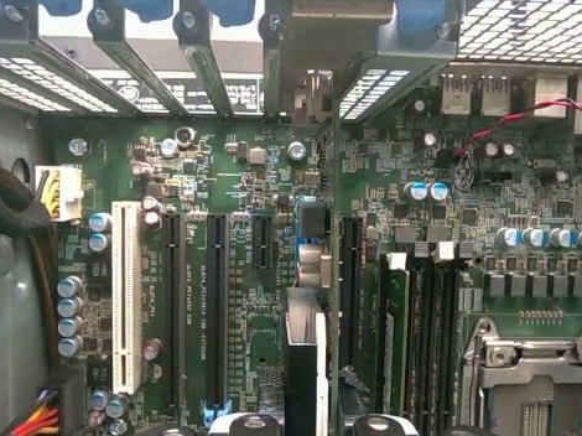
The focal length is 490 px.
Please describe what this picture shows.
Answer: The picture shows the interior of a desktop computer, with a circuit board carrying expansion slots, capacitors and connectors beneath a row of metal brackets.
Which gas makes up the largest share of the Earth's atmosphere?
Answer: Nitrogen makes up the largest share of the Earth's atmosphere.
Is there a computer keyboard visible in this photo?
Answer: No, there is no computer keyboard visible in the photo.
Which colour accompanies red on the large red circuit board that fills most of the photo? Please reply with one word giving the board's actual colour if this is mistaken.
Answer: Green
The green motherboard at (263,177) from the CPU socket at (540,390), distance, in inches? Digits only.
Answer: 6.7
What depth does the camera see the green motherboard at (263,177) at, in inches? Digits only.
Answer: 8.9
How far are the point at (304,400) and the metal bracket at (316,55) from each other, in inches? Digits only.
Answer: 3.5
